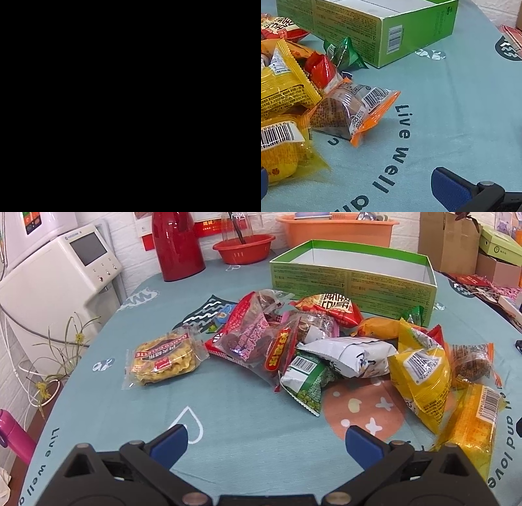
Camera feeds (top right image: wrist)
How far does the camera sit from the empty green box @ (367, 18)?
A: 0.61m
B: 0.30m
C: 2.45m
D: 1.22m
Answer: B: 0.30m
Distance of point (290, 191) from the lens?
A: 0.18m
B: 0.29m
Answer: A: 0.18m
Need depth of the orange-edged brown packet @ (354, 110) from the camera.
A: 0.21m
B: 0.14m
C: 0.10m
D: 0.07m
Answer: A: 0.21m
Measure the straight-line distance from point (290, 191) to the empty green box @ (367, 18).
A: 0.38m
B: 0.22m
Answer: B: 0.22m
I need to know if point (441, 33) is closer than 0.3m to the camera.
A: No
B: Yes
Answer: A: No
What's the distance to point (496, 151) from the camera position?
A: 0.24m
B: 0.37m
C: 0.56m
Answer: A: 0.24m
